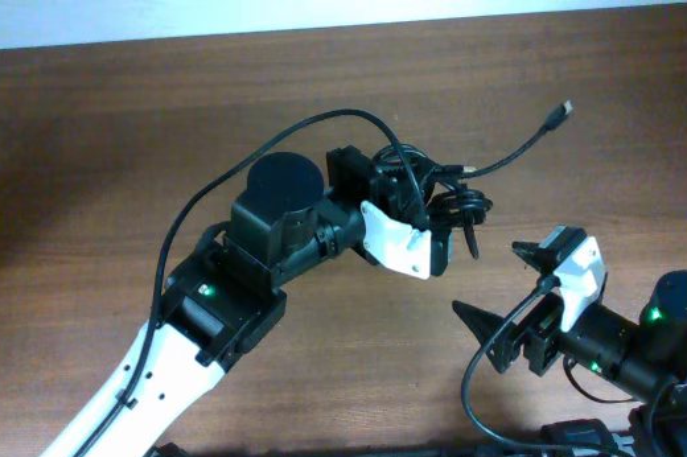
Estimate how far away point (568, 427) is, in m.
0.714
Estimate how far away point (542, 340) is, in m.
0.525
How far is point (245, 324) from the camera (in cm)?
44.8
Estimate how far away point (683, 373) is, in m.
0.451
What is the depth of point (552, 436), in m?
0.702
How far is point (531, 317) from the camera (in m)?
0.538
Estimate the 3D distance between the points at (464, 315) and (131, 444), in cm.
32.8
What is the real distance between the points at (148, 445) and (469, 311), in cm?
30.9
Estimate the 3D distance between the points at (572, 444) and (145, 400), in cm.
50.0
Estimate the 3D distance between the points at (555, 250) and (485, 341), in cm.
11.4
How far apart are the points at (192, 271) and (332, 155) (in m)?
0.163
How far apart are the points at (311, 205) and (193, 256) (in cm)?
12.0
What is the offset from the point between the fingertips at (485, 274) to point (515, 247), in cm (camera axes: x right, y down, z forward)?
3.6, -2.7, 1.6
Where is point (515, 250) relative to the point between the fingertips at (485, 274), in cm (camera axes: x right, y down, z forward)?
3.7, -2.4, 1.8
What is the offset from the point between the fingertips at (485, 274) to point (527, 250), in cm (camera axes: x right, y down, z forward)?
4.5, -2.4, 0.4
